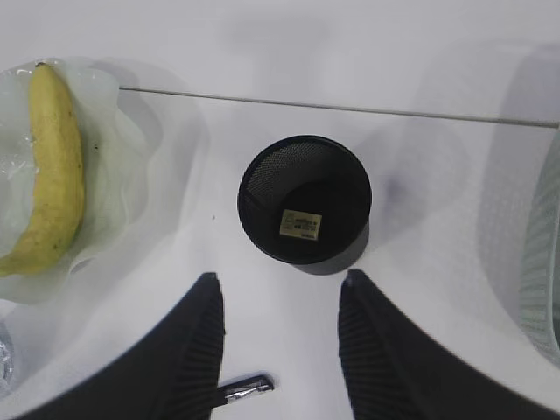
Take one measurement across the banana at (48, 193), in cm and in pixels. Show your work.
Real span ≈ 17.3 cm
Edge pixels: (35, 273), (67, 86)
Span in pixels = √((67 − 35)² + (273 − 86)²) = 190 px
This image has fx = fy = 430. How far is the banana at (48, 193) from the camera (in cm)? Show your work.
Depth = focal length × real span ÷ span in pixels = 430 × 17.3 ÷ 190 = 39.2 cm
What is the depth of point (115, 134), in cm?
39.6
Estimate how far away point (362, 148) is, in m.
0.37
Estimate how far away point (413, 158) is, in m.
0.36
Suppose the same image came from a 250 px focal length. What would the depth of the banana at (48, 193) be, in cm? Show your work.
Depth = focal length × real span ÷ span in pixels = 250 × 17.3 ÷ 190 = 22.8 cm
